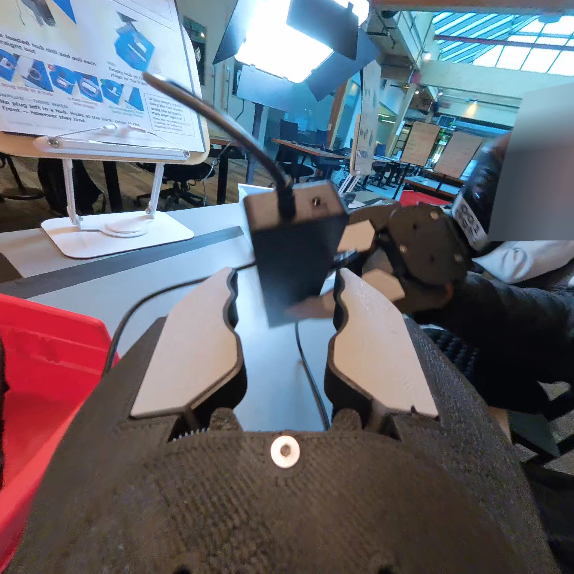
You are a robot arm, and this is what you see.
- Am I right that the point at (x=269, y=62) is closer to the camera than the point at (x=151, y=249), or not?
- no
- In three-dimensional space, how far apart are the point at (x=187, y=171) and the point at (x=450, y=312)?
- 95.5in
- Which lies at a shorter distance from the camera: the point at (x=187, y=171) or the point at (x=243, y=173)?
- the point at (x=187, y=171)
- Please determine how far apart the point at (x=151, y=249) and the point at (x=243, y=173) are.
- 183.9in
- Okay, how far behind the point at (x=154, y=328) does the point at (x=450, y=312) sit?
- 7.8in
